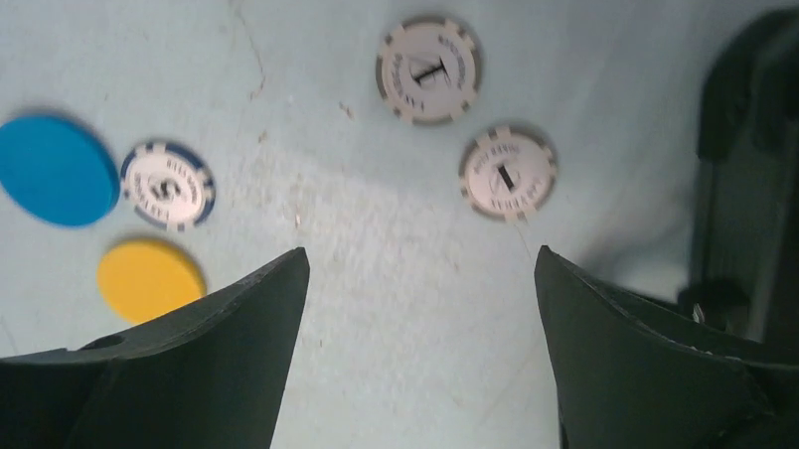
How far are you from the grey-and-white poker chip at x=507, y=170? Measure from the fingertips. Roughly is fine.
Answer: Roughly 6cm.
